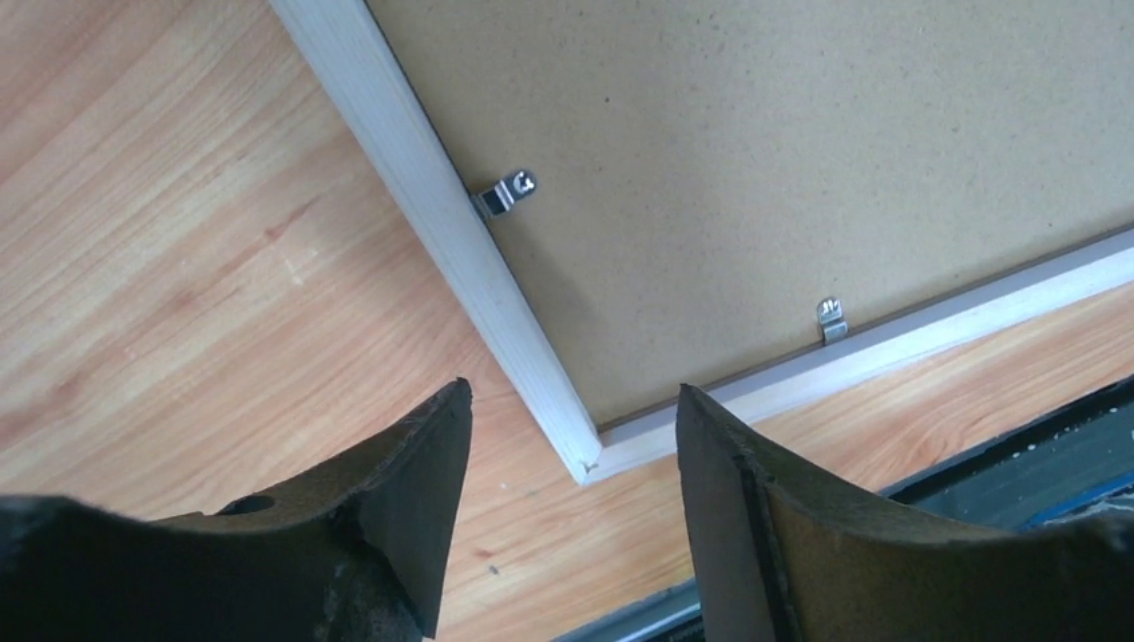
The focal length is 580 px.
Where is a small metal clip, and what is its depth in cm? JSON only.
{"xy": [494, 201], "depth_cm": 16.5}
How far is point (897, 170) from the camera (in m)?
0.178
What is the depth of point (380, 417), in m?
0.209
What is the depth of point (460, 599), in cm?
28.1
